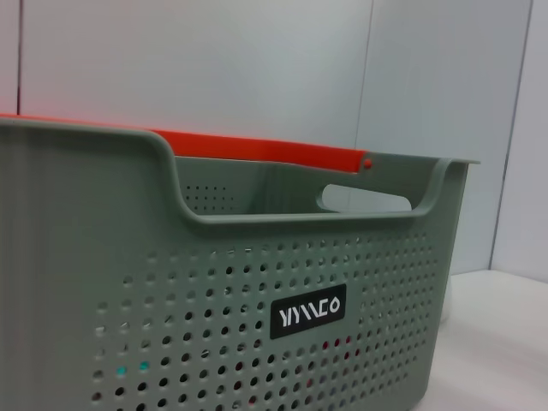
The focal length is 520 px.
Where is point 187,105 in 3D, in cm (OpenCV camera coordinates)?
(-8.1, -10.3, 52.1)

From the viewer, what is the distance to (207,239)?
0.795ft

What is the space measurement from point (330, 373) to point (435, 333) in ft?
0.397

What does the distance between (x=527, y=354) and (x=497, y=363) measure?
0.184 ft

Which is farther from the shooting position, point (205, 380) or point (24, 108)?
point (24, 108)

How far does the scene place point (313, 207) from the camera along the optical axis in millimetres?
540

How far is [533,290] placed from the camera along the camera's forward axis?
0.806m

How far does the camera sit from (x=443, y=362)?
505mm

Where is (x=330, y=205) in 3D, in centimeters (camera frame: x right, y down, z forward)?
(8.0, -0.5, 66.8)

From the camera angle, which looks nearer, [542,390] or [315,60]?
[542,390]

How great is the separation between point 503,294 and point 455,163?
0.494 m

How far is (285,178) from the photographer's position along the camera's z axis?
0.562m

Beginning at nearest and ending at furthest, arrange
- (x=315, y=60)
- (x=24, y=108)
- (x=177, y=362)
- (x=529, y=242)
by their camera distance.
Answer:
(x=177, y=362), (x=24, y=108), (x=315, y=60), (x=529, y=242)

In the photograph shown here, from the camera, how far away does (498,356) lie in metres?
0.533

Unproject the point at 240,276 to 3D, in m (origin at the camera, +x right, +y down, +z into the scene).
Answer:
(-0.014, 0.033, 0.259)

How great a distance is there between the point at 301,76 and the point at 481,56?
1.156ft

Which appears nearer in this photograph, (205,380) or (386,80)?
(205,380)

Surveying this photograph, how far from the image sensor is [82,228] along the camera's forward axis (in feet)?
0.686

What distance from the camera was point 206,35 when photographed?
52.0cm

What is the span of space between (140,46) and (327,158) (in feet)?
0.682

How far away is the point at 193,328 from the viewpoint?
24.8 cm

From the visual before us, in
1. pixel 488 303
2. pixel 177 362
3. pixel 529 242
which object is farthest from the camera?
pixel 529 242

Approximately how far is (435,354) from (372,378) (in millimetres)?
203
